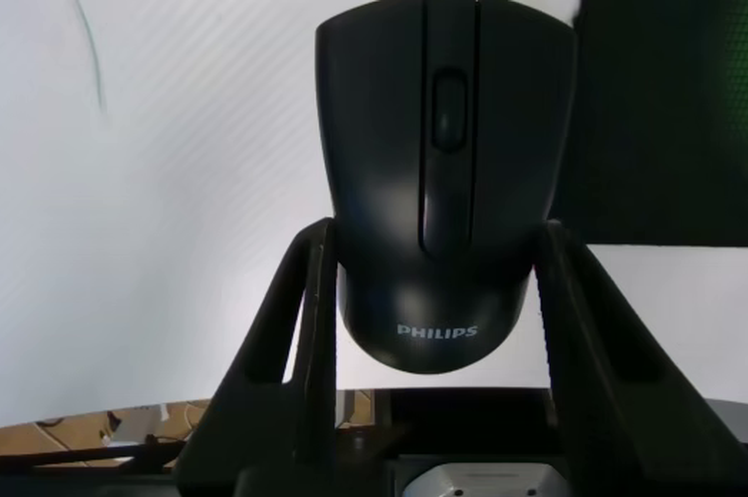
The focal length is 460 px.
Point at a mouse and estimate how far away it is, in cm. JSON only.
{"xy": [448, 72], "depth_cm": 9.6}
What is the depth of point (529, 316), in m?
0.287
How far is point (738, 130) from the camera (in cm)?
23.2
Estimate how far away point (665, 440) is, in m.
0.068
